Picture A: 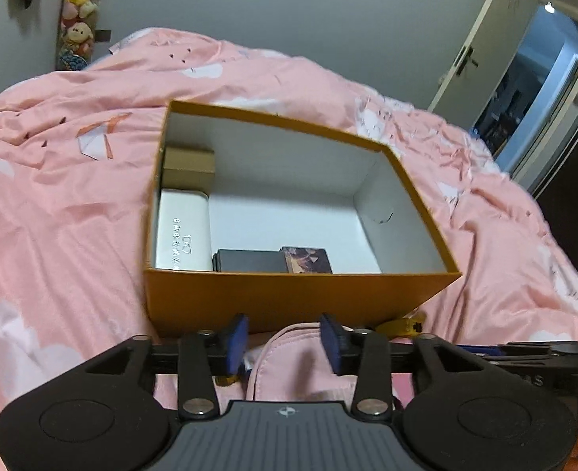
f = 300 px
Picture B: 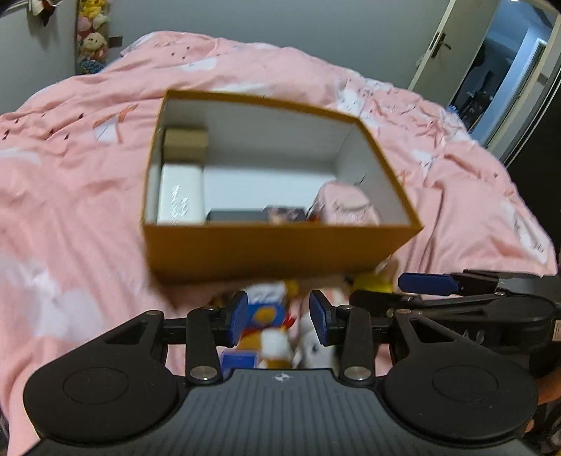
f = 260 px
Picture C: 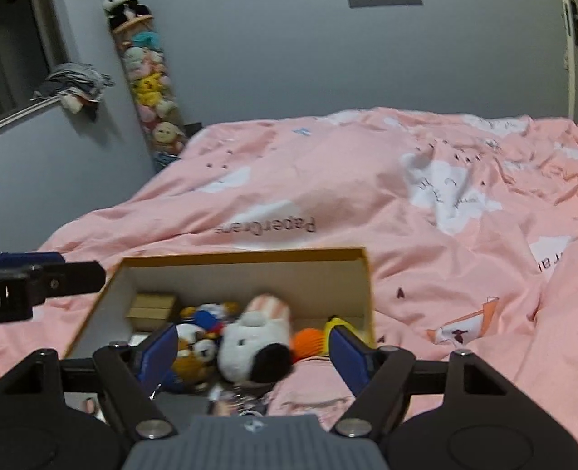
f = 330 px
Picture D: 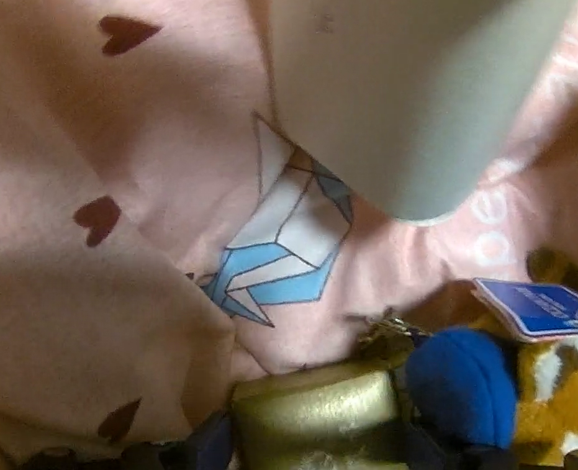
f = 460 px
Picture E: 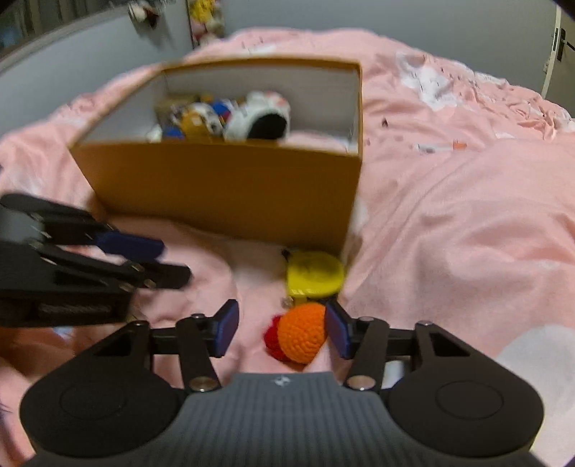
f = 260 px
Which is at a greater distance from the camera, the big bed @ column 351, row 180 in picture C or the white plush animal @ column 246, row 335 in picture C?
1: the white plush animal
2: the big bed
2
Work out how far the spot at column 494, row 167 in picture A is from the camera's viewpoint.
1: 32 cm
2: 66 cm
2
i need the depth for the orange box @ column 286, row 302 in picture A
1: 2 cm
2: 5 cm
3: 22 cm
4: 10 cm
3
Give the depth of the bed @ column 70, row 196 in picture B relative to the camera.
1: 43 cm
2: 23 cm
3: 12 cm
2
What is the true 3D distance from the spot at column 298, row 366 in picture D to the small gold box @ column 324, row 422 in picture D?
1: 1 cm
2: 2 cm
2
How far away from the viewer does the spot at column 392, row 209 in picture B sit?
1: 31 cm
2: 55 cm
1
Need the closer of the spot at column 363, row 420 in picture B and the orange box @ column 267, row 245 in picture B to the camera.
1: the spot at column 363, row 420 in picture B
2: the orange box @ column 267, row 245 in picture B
1
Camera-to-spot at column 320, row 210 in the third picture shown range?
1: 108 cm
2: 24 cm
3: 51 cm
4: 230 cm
3
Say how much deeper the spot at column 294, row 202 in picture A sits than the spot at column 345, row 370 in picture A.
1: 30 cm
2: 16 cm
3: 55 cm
1
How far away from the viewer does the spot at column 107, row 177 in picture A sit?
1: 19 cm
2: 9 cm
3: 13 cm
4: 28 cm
4
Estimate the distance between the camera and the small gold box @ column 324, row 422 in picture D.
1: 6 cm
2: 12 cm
2
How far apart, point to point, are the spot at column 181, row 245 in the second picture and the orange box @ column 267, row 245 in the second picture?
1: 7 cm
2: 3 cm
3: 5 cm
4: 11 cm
1
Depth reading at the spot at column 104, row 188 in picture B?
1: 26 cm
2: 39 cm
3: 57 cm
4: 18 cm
1
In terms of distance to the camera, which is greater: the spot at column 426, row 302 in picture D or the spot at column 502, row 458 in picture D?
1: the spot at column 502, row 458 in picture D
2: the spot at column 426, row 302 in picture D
2
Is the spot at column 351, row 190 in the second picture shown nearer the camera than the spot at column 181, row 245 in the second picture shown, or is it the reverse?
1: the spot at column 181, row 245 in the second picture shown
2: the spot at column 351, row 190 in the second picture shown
1
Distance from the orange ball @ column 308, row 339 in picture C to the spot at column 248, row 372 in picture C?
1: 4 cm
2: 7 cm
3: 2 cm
2
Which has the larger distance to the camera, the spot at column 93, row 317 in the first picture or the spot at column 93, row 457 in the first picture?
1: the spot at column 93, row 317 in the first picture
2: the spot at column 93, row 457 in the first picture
1
